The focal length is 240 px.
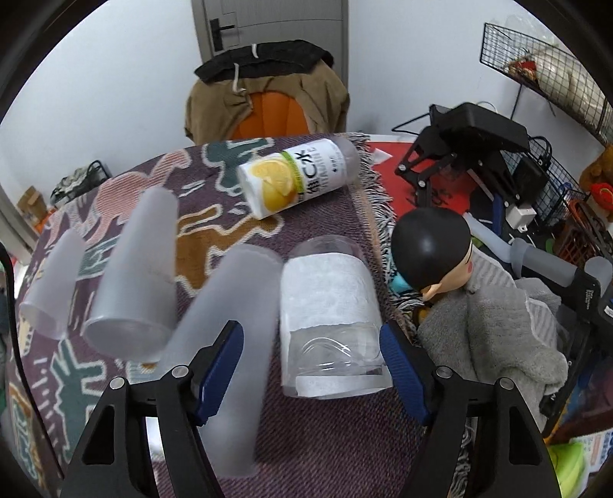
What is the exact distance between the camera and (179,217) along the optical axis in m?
0.271

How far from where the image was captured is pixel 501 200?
22.0cm

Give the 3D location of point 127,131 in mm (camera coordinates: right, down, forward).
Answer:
(-1311, -948, 1113)

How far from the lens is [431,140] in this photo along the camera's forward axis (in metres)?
0.224

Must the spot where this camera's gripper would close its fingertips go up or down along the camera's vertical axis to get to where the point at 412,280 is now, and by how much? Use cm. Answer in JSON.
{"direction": "up", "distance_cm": 2.5}

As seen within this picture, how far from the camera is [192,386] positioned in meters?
0.066

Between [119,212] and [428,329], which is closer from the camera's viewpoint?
[428,329]

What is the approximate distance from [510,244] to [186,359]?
35.3 cm

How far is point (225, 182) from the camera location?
0.989 ft

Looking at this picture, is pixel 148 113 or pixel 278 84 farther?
pixel 148 113

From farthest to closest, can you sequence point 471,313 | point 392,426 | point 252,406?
point 471,313 → point 392,426 → point 252,406

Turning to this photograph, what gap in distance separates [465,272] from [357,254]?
82mm

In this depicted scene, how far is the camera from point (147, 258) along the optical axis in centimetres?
16.1

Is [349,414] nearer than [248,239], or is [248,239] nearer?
[349,414]

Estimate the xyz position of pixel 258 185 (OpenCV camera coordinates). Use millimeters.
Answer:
(-48, -74, 211)

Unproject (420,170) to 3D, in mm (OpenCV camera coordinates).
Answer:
(133, -112, 247)

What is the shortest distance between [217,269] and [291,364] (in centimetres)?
8.7

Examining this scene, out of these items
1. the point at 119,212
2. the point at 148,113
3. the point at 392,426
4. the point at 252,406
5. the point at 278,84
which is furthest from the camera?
the point at 148,113

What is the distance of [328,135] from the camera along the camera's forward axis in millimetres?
306

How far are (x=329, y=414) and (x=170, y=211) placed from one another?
0.250m

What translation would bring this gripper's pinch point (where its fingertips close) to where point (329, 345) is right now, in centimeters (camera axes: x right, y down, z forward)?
(0.9, 0.5, -1.5)

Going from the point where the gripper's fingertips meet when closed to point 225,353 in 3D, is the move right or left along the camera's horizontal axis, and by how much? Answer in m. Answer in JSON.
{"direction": "left", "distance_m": 0.036}

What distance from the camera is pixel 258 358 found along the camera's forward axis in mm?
129

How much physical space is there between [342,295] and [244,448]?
0.338 ft

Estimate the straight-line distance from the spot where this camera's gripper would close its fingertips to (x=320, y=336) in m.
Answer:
0.012

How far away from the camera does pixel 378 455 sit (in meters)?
0.123

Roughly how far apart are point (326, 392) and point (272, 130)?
3.057ft
